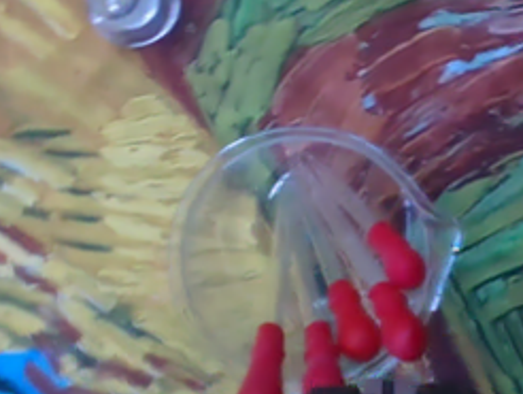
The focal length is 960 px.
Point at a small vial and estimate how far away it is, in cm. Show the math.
Position in the image: (135, 3)
Edges: (88, 3), (181, 3)
Span in the image = 181 - 88 = 93 px
Physical span ≈ 4.0 cm
Depth = focal length · physical span / span in the image = 960 · 4.0 / 93 = 41.3 cm
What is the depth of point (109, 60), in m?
0.409
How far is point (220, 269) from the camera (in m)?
0.410
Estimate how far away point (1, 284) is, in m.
0.412
